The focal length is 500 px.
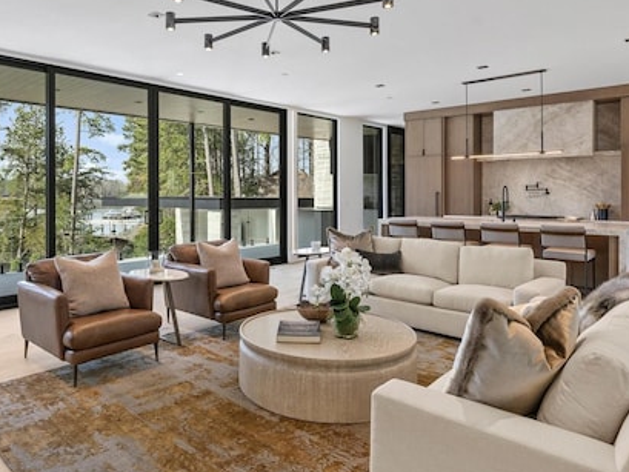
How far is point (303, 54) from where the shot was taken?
5717 mm

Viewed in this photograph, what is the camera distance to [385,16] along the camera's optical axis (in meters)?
4.57

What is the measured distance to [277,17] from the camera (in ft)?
10.4

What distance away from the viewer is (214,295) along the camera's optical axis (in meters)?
4.46

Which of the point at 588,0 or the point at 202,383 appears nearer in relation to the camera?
the point at 202,383

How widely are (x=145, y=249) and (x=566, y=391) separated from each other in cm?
604

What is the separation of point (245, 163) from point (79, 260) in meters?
4.97

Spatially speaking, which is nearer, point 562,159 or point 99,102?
point 99,102

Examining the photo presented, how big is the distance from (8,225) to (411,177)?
24.6 feet

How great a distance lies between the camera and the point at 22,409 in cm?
298

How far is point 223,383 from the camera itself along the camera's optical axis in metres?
3.49

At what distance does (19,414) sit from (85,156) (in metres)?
4.00

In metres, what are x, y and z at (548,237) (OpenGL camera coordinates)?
(2.76, 0.01, -6.39)

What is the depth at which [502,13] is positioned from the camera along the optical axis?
15.0 ft

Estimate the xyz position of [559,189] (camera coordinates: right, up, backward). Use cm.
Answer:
(414, 83, -911)

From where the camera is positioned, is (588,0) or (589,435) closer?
(589,435)

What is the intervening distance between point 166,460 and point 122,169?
4.89 meters

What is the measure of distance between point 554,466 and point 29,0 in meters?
4.57

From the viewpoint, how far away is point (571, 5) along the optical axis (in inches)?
174

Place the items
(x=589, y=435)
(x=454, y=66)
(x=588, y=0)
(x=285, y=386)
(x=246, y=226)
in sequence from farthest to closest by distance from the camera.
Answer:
(x=246, y=226), (x=454, y=66), (x=588, y=0), (x=285, y=386), (x=589, y=435)

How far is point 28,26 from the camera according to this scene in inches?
173

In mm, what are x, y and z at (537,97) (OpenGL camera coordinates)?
(3678, 2347, -8711)

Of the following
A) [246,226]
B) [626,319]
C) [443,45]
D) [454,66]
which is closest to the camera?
[626,319]
